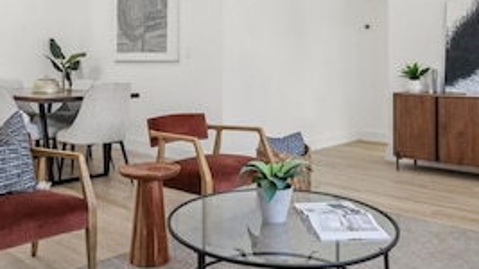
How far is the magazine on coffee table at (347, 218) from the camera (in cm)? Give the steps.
Endpoints: (294, 204), (390, 237)
Actual size ≈ 40.7 cm
Size in pixels = √((390 - 294)² + (237 - 204)²) = 102 px
Focal length ≈ 510 px
Depth = focal length × actual size / size in pixels = 510 × 40.7 / 102 = 203.5 cm
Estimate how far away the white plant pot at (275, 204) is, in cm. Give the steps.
Endpoints: (276, 190), (276, 224)
Actual size ≈ 14.1 cm
Size in pixels = 224 - 190 = 34 px
Depth = focal length × actual size / size in pixels = 510 × 14.1 / 34 = 211.5 cm
